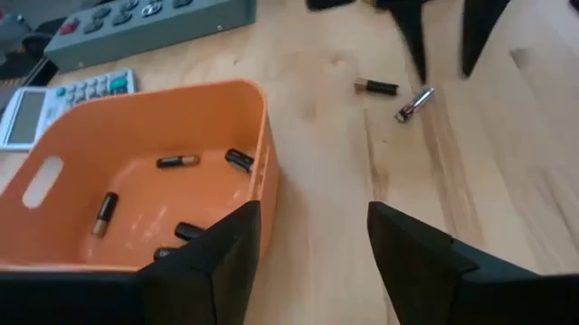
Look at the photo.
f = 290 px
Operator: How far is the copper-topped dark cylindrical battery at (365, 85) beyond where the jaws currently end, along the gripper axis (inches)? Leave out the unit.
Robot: 8.7
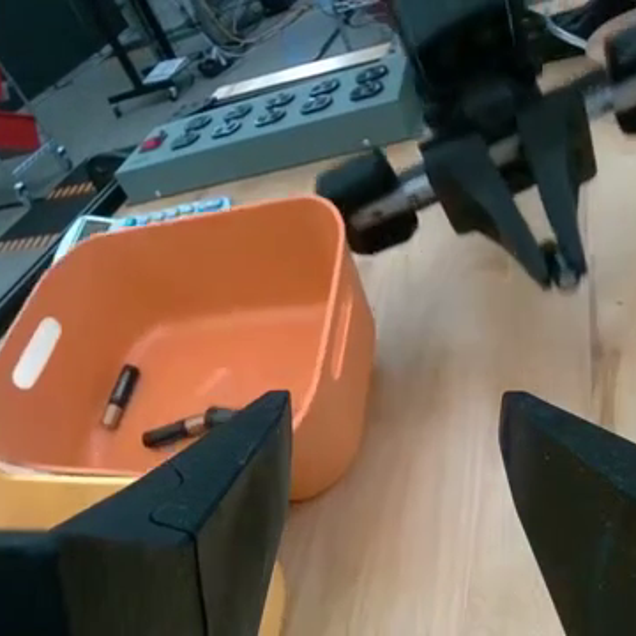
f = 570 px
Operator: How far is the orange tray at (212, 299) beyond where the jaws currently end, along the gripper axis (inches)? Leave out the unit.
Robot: 11.0
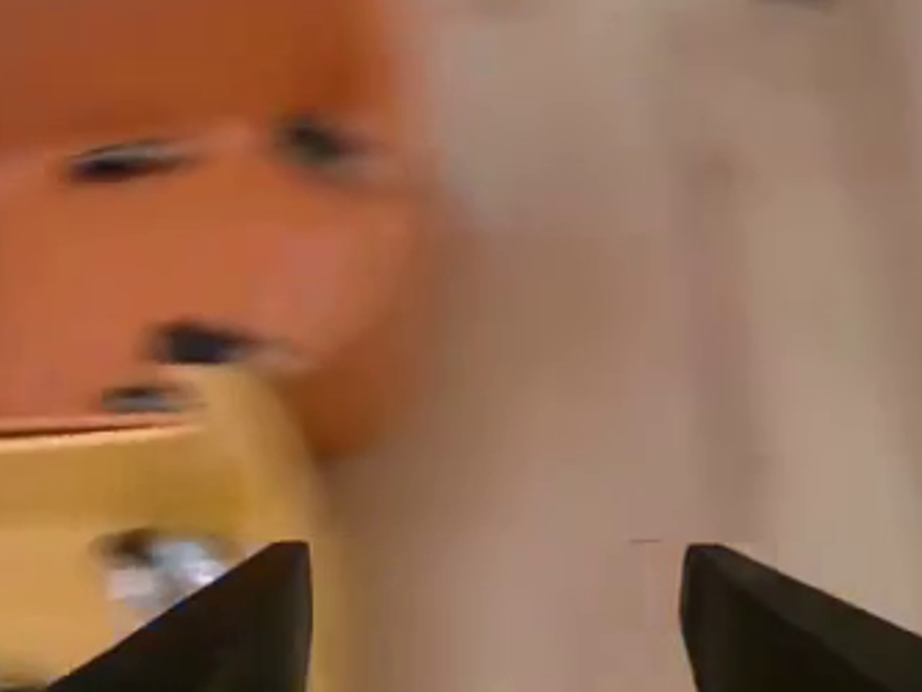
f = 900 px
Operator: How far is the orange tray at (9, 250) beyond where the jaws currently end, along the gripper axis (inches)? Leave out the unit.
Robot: 8.6
